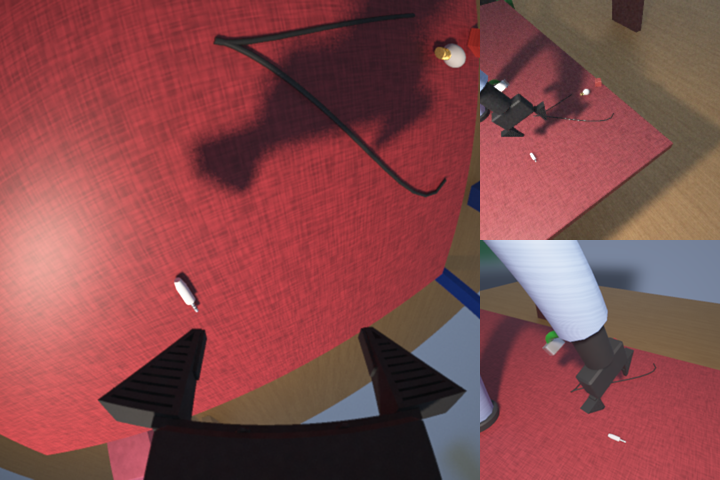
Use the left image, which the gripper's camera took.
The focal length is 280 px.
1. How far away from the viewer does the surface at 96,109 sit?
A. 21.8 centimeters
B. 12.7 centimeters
B. 12.7 centimeters
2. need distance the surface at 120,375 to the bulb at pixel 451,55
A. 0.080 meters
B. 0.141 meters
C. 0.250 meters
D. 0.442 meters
D. 0.442 meters
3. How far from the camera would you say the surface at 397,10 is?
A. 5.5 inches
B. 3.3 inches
A. 5.5 inches
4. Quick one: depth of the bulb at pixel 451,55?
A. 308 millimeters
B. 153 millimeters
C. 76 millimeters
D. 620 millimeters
B. 153 millimeters
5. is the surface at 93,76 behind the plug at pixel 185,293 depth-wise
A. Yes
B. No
B. No
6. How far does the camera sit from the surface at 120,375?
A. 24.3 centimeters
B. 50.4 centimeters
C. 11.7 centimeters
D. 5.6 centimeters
A. 24.3 centimeters
